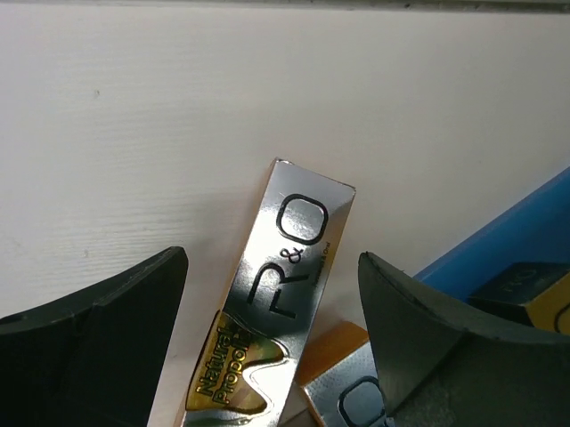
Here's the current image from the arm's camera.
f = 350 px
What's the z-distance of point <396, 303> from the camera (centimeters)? Approximately 10.0 cm.
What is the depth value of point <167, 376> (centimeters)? Around 19.7 cm.
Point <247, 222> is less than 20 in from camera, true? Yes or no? yes
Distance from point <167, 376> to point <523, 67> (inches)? I get 12.6 in.
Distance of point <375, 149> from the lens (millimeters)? Approximately 230 mm.
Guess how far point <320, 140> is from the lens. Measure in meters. The camera is 0.223 m from point <320, 140>.
